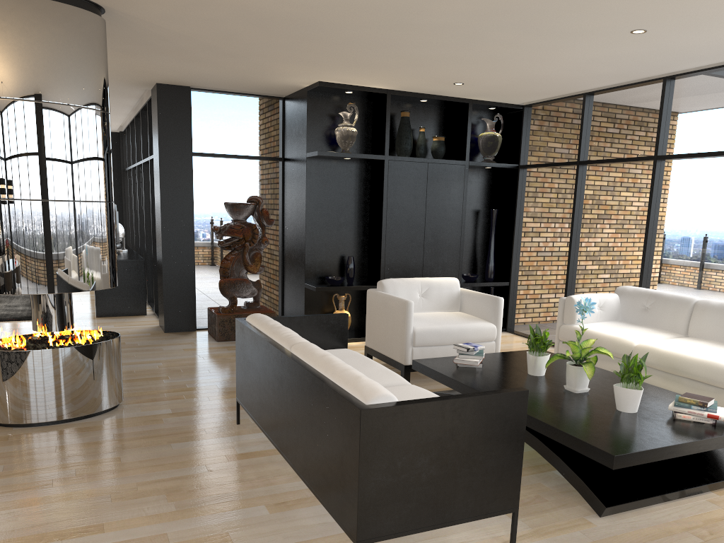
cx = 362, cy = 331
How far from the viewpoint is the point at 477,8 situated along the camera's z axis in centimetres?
387

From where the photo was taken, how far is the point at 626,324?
5622 mm

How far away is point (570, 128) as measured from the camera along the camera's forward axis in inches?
267

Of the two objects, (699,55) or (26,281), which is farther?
(699,55)

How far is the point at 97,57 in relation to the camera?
405 centimetres

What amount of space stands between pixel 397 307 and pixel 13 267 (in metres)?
2.88

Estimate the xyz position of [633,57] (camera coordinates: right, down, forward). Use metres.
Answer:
(2.16, -2.18, 4.98)

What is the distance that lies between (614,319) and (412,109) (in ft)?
10.9

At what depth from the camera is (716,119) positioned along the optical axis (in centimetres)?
526

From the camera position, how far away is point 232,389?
512 cm

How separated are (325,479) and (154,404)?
239cm

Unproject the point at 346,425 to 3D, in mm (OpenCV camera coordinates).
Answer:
(-61, 380, 2522)

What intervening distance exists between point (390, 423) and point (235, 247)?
4.91m

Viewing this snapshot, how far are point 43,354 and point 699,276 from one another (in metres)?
5.28

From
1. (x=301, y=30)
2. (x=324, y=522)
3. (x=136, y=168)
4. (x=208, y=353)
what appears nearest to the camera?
(x=324, y=522)

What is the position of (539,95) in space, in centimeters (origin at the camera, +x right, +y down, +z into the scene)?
(190, -254, 671)

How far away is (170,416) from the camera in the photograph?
4.46 meters

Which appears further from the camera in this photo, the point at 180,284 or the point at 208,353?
the point at 180,284

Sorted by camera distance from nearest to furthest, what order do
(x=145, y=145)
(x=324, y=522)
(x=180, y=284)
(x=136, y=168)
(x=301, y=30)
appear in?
1. (x=324, y=522)
2. (x=301, y=30)
3. (x=180, y=284)
4. (x=145, y=145)
5. (x=136, y=168)

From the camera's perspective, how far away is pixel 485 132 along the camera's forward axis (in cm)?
741

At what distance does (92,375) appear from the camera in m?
4.31

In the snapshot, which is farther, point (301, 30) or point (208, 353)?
point (208, 353)

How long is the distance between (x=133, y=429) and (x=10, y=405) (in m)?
0.80
